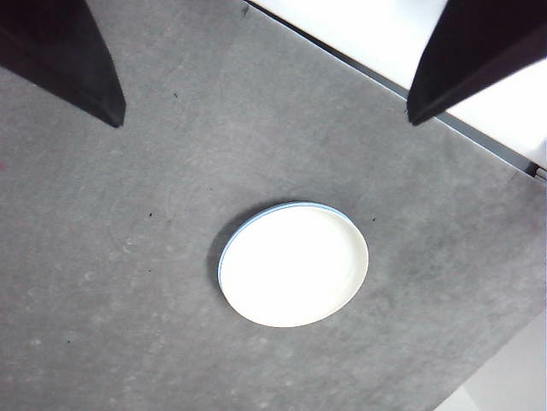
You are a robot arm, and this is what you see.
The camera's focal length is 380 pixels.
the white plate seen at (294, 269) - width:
19.9 centimeters
